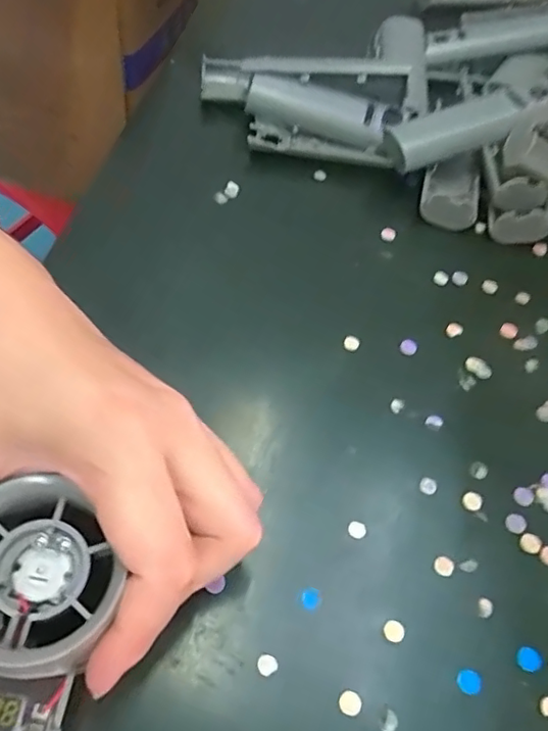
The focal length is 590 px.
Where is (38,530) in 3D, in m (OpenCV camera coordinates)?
(-0.078, 0.054, 0.190)

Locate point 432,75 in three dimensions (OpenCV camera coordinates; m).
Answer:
(0.112, -0.206, 0.421)

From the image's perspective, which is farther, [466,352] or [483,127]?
[483,127]

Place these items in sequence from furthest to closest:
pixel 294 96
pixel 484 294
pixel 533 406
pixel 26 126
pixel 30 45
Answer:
pixel 26 126, pixel 30 45, pixel 294 96, pixel 484 294, pixel 533 406

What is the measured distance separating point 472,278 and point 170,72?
25.8 centimetres

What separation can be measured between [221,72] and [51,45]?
0.230m

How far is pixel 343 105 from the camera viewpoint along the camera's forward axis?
367 mm

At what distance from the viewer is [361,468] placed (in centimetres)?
26.6

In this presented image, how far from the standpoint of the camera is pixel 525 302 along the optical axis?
1.073 feet

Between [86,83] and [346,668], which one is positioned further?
[86,83]

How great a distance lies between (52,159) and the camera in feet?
1.999

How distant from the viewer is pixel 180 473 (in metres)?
0.193

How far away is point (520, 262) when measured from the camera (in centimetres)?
34.5

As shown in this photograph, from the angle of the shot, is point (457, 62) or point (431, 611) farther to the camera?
point (457, 62)

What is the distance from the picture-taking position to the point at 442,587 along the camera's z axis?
0.242 meters

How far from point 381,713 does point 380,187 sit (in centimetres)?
27.6

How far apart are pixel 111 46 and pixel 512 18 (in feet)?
1.098

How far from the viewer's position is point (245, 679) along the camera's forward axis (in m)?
0.217

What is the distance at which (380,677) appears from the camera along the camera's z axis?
0.729ft

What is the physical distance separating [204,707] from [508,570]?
0.440 feet

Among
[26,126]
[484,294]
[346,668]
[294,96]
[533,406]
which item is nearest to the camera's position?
[346,668]

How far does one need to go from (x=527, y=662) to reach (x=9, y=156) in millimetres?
638

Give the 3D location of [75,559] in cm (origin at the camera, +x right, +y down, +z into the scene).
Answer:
(-6.6, 6.4, 19.1)
